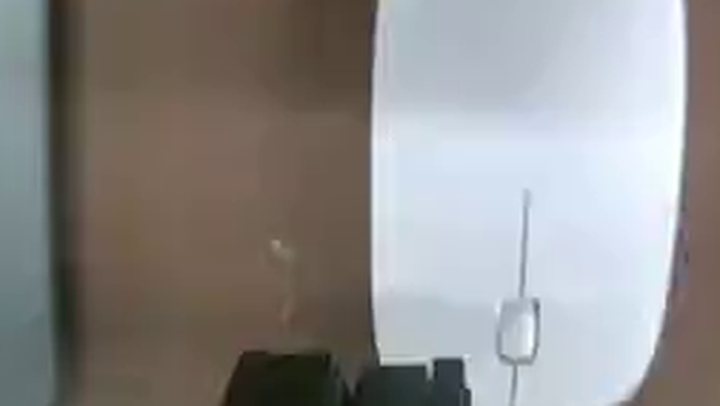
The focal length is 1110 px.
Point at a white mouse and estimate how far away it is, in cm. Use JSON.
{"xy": [532, 7], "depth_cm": 20.8}
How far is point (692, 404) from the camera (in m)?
0.24
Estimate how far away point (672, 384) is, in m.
0.24
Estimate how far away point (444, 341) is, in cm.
22.1
